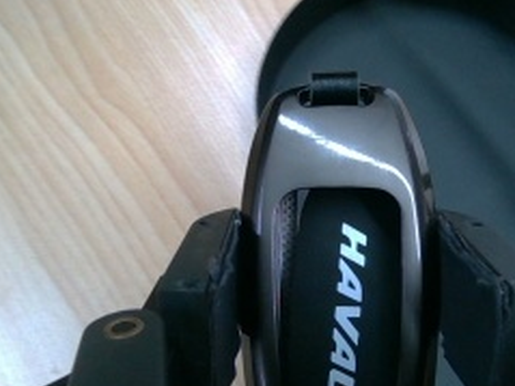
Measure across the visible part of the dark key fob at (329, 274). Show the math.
True size ≈ 3.5 cm
Edges: (248, 274), (429, 274)
Size in the image = 429 - 248 = 181 px
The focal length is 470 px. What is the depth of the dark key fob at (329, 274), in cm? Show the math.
Depth = focal length * true size / size in the image = 470 * 3.5 / 181 = 9.1 cm
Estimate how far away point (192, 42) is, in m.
0.25
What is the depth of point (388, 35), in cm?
24.4
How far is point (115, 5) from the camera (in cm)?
25.7
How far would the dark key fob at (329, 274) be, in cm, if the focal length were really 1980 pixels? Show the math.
Depth = focal length * true size / size in the image = 1980 * 3.5 / 181 = 38.3 cm
